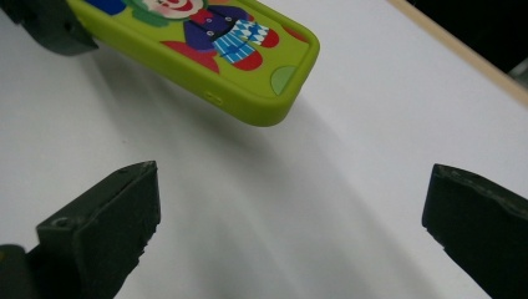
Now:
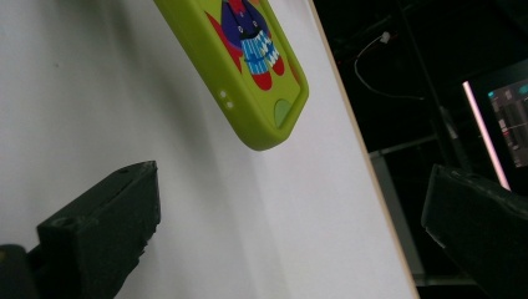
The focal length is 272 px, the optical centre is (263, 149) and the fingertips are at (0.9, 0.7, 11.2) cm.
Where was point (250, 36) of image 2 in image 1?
[224, 32]
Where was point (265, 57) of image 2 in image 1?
[249, 40]
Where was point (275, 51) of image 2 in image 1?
[262, 28]
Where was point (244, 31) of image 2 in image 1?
[215, 32]
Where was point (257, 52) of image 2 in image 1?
[236, 42]
